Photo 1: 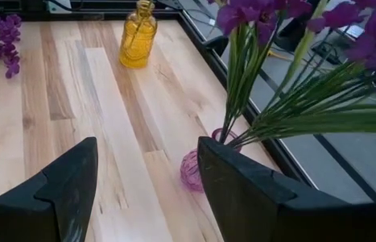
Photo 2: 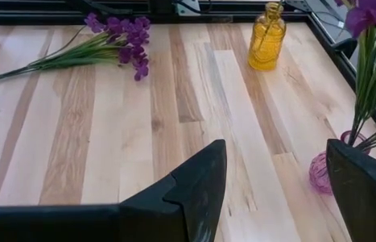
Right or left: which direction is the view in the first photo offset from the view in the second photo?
right

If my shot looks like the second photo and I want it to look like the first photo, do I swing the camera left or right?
right

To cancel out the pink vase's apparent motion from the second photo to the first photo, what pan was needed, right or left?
left

